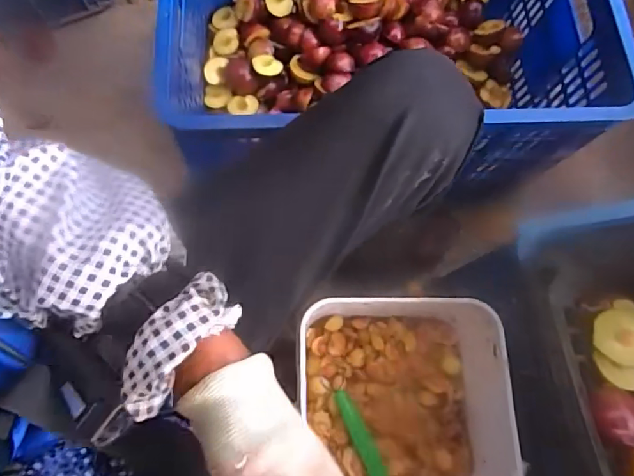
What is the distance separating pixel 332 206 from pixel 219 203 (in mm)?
89

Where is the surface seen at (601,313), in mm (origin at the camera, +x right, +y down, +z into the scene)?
(282, 73, 527)

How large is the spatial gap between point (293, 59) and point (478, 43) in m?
0.302

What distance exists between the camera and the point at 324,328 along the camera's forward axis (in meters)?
0.657

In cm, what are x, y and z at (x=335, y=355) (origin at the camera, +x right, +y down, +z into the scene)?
(2.1, 14.5, 65.4)

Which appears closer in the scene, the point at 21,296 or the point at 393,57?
the point at 21,296

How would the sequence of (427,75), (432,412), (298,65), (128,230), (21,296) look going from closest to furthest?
(128,230), (21,296), (427,75), (432,412), (298,65)

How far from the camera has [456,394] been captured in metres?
0.662

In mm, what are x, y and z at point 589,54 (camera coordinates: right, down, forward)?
(342, -233, 631)

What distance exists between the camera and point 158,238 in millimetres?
301

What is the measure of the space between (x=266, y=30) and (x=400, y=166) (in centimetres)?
54.7

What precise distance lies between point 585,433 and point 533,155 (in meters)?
0.354

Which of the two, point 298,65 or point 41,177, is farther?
point 298,65

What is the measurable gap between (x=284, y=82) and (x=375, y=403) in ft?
1.652

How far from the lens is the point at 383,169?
361mm

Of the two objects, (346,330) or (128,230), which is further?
(346,330)

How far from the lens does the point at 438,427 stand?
0.634 m

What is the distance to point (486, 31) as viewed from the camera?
78.8cm

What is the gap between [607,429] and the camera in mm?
478

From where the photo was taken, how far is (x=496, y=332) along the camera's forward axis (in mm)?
560

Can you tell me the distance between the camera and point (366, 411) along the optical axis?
632mm

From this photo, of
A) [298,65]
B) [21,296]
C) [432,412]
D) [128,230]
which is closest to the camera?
[128,230]

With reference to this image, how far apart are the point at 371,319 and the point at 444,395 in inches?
4.86
